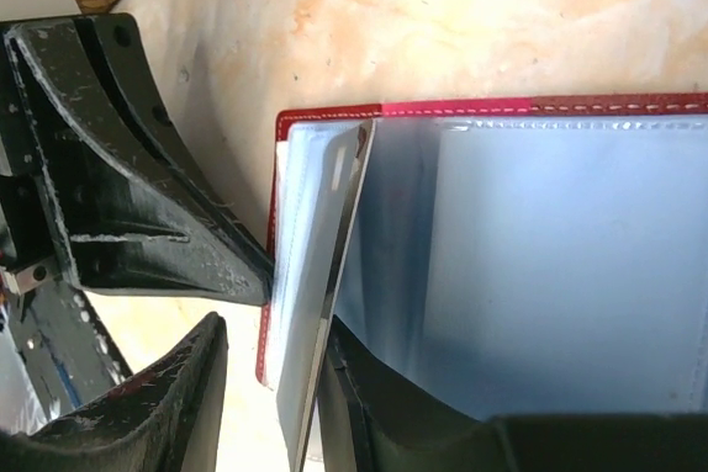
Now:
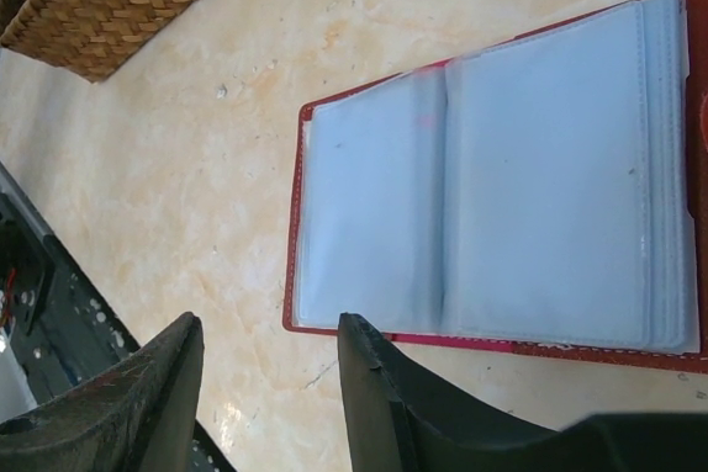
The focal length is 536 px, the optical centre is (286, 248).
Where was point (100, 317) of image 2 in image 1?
[84, 316]
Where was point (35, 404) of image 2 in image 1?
[35, 393]
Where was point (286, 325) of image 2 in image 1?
[258, 377]
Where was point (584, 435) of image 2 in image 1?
on the gripper
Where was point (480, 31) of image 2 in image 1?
[491, 30]
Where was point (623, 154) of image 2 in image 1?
[691, 263]
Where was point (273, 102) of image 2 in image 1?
[239, 97]
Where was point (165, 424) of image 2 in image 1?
on the gripper
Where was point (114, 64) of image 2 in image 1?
hidden
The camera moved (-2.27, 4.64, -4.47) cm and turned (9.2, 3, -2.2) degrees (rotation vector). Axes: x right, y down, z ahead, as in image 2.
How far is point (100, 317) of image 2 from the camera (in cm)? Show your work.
Match in image 1: (84, 316)
Lens distortion: small
Without the rotation = (84, 316) rotated by (-9.2, -3, 2.2) degrees = (39, 400)
Disparity in y = 400 - 317 = 83 px
Pixels from centre = 400 - 248 = 152 px
Depth = (focal length * move down - pixels from centre * move ahead) / disparity = (536 * 4.64 - 152 * (-4.47)) / 83 = (2487.04 - (-679.44)) / 83 = 3166.48 / 83 = 38.2 cm
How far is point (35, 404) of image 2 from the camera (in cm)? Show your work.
Match in image 1: (35, 393)
Lens distortion: small
Without the rotation = (35, 393) rotated by (-9.2, -3, 2.2) degrees = (-24, 485)
Disparity in y = 485 - 404 = 81 px
Pixels from centre = 485 - 248 = 237 px
Depth = (focal length * move down - pixels from centre * move ahead) / disparity = (536 * 4.64 - 237 * (-4.47)) / 81 = (2487.04 - (-1059.39)) / 81 = 3546.43 / 81 = 43.8 cm
